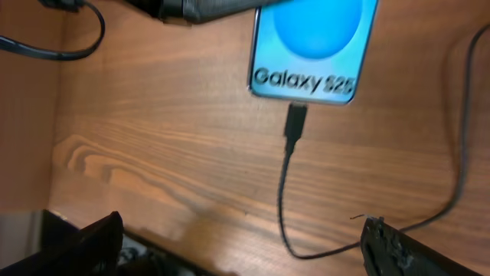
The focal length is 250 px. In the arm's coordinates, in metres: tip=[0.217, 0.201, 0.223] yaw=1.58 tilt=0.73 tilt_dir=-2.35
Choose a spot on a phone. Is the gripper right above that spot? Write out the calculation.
Phone: pixel (311, 33)
Spot straight below the gripper: (348, 177)
Offset right in the picture ≈ 0.012 m, ignoring height (the point only appears left of the landing spot because of the viewpoint)
Offset up in the picture ≈ 0.097 m
Picture right, in the arm's axes = (cos(yaw), sin(yaw)) = (cos(1.58), sin(1.58)) = (-0.009, 1.000)
Picture up, in the arm's axes = (-sin(yaw), cos(yaw)) = (-1.000, -0.009)
Move = offset right × picture right + offset up × picture up = 0.012 × (-0.009, 1.000) + 0.097 × (-1.000, -0.009) = (-0.097, 0.011) m
Goal = tip + move = (0.217, 0.201) + (-0.097, 0.011) = (0.120, 0.212) m
Distance to move = √((-0.097)² + 0.011²) = 0.098 m
Lined up (within 0.02 m)? 0.098 ≥ 0.02, so no
